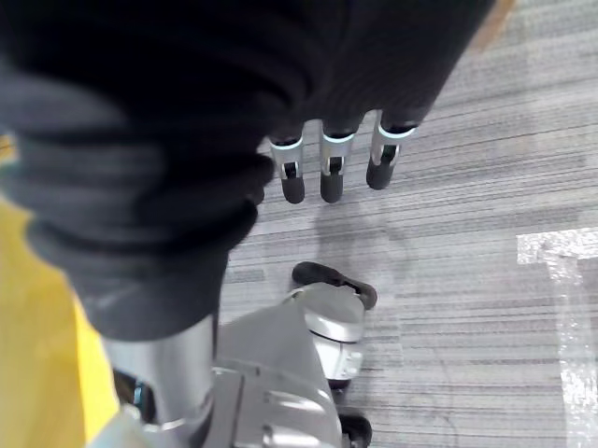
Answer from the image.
[request] Which is closer to where the photo was taken from, pixel (433, 78) or pixel (212, 279)?
[reply] pixel (212, 279)
[request] Need depth of pixel (163, 225) from the camera. [cm] Digits only.
[reply] 5.4
[request] Give me the depth of pixel (281, 276). [cm] Digits only.
[reply] 64.3
[request] Please give distance of pixel (281, 276) from pixel (336, 114). [cm] Digits only.
[reply] 56.0
[request] If you stretched a string from pixel (163, 225) straight to pixel (555, 207), how long would it be? [cm] Digits only.
[reply] 71.7
[request] Pixel (555, 207) or pixel (86, 228): which one is farther away from the camera?
[reply] pixel (555, 207)
[request] How far back from the lens is pixel (336, 114)? [cm] Digits only.
[reply] 9.8
[request] Could you work out the distance between pixel (433, 78) and pixel (212, 279)? [cm] Digits only.
[reply] 9.2
